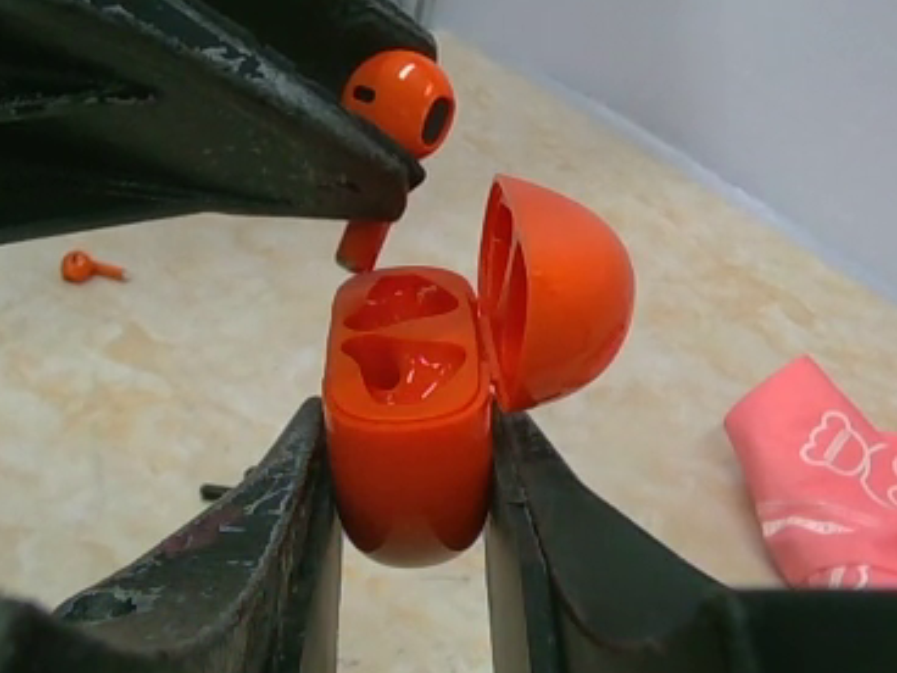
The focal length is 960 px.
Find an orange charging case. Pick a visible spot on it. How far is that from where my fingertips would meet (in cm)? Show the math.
Where the fingertips would meet: at (429, 423), depth ≈ 14.9 cm
Orange charging case: at (430, 347), depth ≈ 12.4 cm
Ahead = object depth - fingertip depth = 12.4 - 14.9 = -2.5 cm
Right of the fingertips ≈ 0.1 cm
Down from the fingertips ≈ -1.3 cm
Total distance = sqrt(ahead^2 + right^2 + down^2) = sqrt((-2.5)^2 + 0.1^2 + (-1.3)^2) = 2.8 cm
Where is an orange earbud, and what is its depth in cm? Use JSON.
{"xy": [81, 267], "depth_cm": 47.9}
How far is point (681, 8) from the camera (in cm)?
73.9
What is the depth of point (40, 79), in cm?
10.9
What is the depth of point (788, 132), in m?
0.694
